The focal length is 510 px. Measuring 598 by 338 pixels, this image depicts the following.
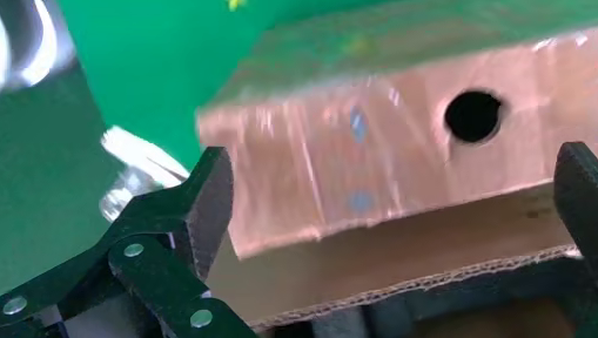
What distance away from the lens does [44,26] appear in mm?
415

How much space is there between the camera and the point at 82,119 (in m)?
0.445

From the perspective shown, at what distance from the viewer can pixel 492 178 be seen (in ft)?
0.550

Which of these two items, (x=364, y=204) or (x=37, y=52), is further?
(x=37, y=52)

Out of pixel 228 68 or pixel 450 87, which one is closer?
pixel 450 87

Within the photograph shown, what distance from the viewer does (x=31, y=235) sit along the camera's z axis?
1.626ft

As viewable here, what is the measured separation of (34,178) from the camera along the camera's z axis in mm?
472

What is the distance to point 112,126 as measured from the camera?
44.4cm

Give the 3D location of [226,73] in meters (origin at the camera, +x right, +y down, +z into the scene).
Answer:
(-0.057, -0.077, 0.414)

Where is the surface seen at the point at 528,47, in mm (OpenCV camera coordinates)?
(73, -39, 154)

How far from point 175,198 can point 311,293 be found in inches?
5.58

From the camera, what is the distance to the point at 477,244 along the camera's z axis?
0.246 metres

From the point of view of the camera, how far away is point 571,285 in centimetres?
47.5

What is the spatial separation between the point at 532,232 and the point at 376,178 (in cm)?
11.7

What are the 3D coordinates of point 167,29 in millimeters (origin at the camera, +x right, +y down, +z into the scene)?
(-101, -109, 407)

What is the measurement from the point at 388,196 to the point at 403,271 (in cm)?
8.5

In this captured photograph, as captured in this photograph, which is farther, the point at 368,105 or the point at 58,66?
the point at 58,66

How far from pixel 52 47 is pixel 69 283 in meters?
0.373

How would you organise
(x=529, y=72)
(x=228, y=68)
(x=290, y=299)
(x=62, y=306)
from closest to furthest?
(x=62, y=306), (x=529, y=72), (x=290, y=299), (x=228, y=68)

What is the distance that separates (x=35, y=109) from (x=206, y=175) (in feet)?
1.207

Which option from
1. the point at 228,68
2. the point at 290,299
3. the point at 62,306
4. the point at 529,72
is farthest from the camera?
the point at 228,68

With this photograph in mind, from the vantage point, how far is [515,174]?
166mm

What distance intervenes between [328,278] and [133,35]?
263 mm
